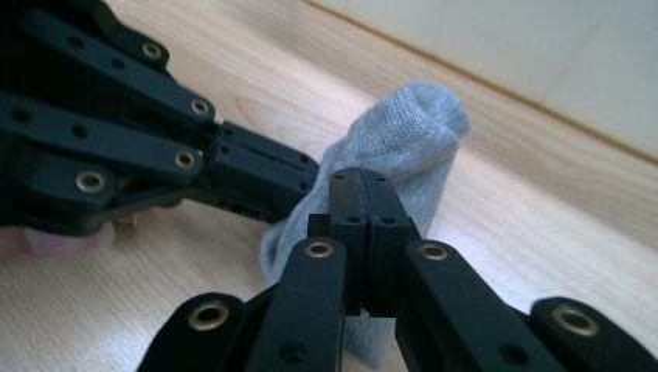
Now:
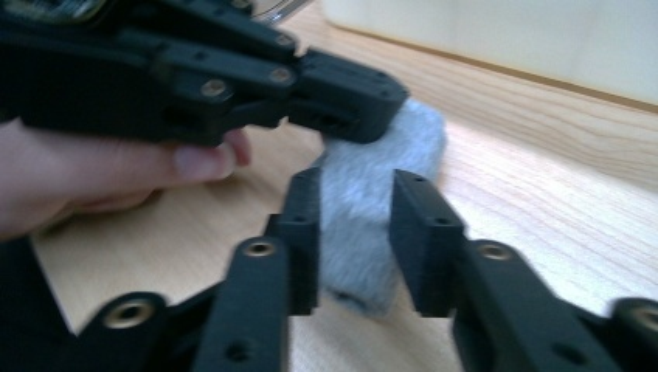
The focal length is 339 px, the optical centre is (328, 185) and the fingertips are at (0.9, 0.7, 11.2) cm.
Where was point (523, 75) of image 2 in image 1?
[499, 89]
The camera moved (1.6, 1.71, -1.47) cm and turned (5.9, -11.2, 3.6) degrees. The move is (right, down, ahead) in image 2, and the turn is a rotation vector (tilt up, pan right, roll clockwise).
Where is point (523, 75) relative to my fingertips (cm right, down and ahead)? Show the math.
Same point in image 1: (499, 89)
Lens distortion: small
Corrected for the turn = (499, 89) rotated by (-5.9, 11.2, -3.6) degrees = (580, 102)
Shift in x = 580 − 523 = 57 px
Pixels from centre = 580 − 328 = 252 px
Depth = (focal length × move right − pixels from centre × move ahead) ÷ shift = (339 × 1.6 − 252 × (-1.47)) ÷ 57 = (542.4 − (-370.44)) ÷ 57 = 912.84 ÷ 57 = 16.0 cm
Right of the camera = (x − centre x) × depth ÷ focal length = (523 − 328) × 16.0 ÷ 339 = 9.2 cm
Down from the camera = (y − centre y) × depth ÷ focal length = (75 − 185) × 16.0 ÷ 339 = -5.2 cm
From the fingertips = (right, down, depth) − fingertips = (9.2, -5.2, 16.0) − (0.9, 0.7, 11.2) = (8.3, -5.9, 4.8) cm
Between the fingers? no
